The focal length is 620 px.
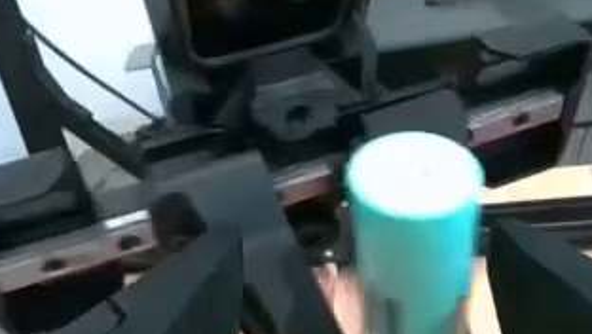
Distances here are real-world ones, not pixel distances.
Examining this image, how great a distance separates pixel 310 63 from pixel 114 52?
10.092ft

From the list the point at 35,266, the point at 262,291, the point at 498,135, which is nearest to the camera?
the point at 262,291

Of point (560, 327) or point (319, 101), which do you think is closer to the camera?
point (560, 327)

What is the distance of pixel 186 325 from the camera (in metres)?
0.074

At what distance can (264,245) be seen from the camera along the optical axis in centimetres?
14.4

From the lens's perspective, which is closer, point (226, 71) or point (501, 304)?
point (501, 304)

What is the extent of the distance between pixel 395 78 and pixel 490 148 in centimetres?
75.6

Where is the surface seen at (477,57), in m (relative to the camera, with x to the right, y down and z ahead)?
(0.052, -0.032, 0.174)

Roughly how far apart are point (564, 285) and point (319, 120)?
0.331 ft

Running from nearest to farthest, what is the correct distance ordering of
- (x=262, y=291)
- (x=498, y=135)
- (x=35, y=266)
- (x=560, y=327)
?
(x=560, y=327) → (x=262, y=291) → (x=35, y=266) → (x=498, y=135)

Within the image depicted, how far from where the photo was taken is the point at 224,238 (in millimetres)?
98

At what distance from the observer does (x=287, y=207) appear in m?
0.182

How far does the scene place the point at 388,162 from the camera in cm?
9.0

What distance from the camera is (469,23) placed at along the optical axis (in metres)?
0.962

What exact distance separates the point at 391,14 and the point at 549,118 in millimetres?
952

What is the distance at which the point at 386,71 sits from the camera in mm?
932

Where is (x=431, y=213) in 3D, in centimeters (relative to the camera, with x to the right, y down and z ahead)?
(1.9, 0.6, 8.4)

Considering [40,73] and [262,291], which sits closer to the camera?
[262,291]

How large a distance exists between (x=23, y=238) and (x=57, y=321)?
0.106 ft

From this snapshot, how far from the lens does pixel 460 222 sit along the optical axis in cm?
8.6

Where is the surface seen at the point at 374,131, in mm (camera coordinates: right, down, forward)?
(21, -9, 162)

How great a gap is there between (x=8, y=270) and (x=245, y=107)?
0.243 ft

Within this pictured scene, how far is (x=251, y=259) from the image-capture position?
0.143m
